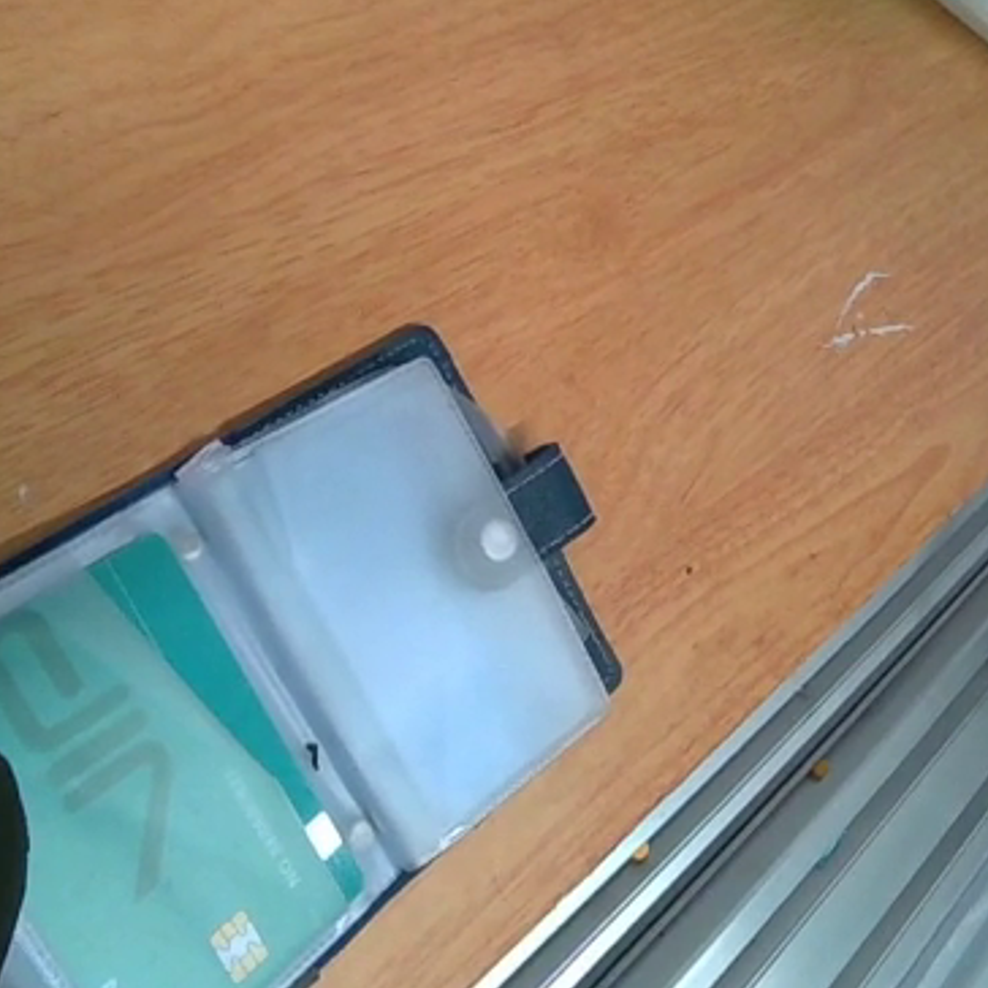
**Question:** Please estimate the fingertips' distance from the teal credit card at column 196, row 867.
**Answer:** 5 inches

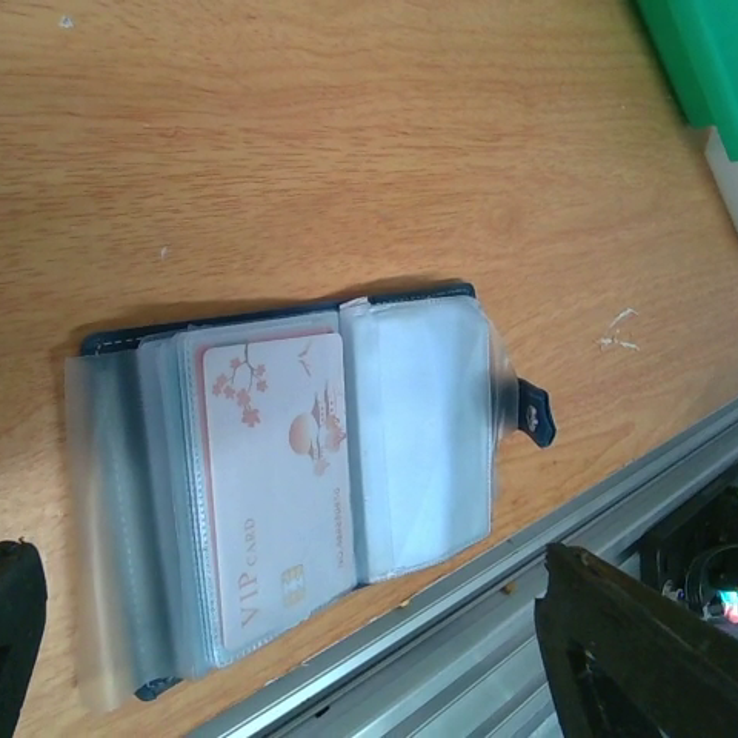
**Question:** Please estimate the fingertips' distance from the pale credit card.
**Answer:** 3 inches

